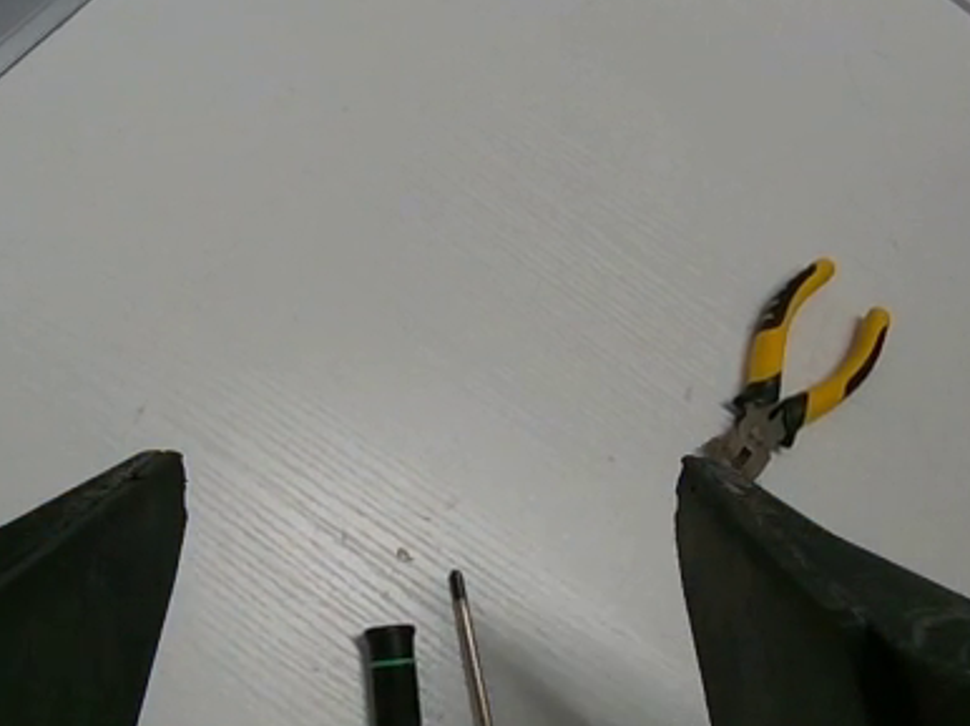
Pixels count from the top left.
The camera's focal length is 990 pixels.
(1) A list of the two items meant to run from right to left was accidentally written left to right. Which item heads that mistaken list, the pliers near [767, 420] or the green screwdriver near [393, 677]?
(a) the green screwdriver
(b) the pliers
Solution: (a) the green screwdriver
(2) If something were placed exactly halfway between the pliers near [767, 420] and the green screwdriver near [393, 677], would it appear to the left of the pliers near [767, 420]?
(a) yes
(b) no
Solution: (a) yes
